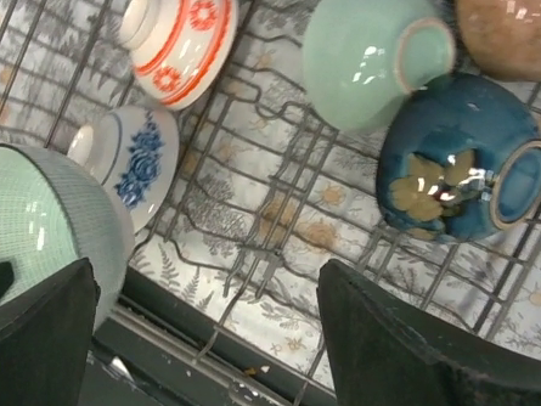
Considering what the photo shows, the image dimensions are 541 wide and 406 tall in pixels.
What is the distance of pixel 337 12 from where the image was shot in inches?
14.67

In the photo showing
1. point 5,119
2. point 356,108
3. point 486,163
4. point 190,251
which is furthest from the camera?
point 5,119

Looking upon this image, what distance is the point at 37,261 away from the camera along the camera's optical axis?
0.294 meters

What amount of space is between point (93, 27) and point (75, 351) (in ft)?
1.493

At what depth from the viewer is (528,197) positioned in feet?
1.201

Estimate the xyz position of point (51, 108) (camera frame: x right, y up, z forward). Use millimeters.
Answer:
(-224, 97, 515)

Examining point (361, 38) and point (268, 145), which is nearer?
point (361, 38)

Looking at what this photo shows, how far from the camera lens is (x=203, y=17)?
0.392 metres

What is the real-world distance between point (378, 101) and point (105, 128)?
21.0 cm

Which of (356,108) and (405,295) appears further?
(405,295)

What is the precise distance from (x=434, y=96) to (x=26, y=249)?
0.274 m

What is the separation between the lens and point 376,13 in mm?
364

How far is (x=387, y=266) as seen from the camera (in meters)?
0.460

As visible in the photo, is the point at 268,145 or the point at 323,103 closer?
the point at 323,103

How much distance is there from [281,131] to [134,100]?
148 mm

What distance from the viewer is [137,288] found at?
502 mm

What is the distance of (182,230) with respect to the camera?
1.609ft

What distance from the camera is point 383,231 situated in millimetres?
458

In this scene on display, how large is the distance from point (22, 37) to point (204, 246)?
294 millimetres

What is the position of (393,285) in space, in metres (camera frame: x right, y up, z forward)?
(0.100, -0.068, 0.451)

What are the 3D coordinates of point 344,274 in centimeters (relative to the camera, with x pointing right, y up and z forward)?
(1.7, -1.7, 12.8)

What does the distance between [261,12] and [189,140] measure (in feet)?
0.438

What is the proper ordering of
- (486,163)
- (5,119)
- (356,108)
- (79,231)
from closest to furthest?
(79,231) < (486,163) < (356,108) < (5,119)
